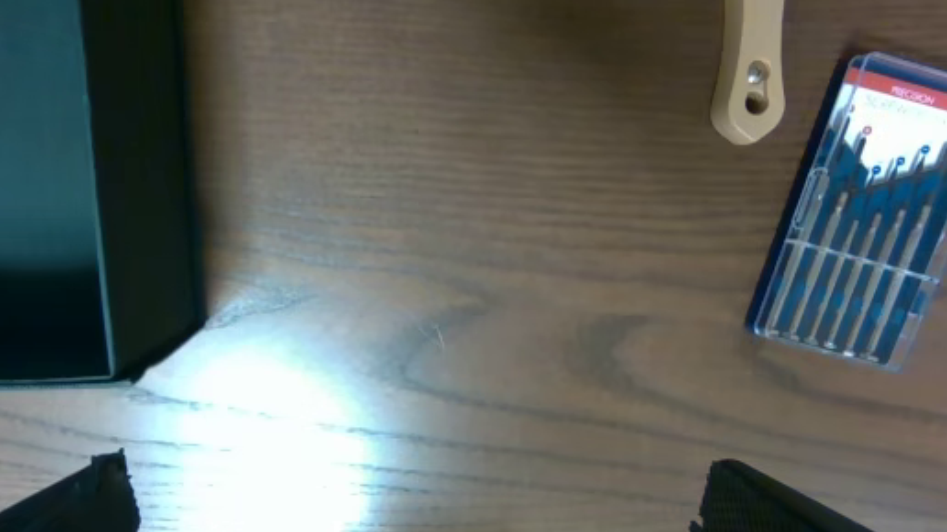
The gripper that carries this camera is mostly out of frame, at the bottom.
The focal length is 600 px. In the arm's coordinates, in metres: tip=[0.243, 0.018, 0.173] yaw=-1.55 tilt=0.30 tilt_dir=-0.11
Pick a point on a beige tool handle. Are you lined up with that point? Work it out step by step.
Beige tool handle: pixel (751, 55)
Going straight down, the gripper lands at: (398, 313)
Error right in the picture ~ 0.147 m
Error up in the picture ~ 0.113 m
Picture right, in the arm's axes = (cos(yaw), sin(yaw)) = (cos(-1.55), sin(-1.55)) = (0.021, -1.000)
Picture up, in the arm's axes = (-sin(yaw), cos(yaw)) = (1.000, 0.021)
Move = error right * picture right + error up * picture up = 0.147 * (0.021, -1.000) + 0.113 * (1.000, 0.021) = (0.116, -0.145) m
Target = tip + move = (0.243, 0.018) + (0.116, -0.145) = (0.359, -0.127) m
Distance to move = sqrt(0.116**2 + (-0.145)**2) = 0.186 m
Lined up (within 0.02 m)? 0.186 >= 0.02, so no
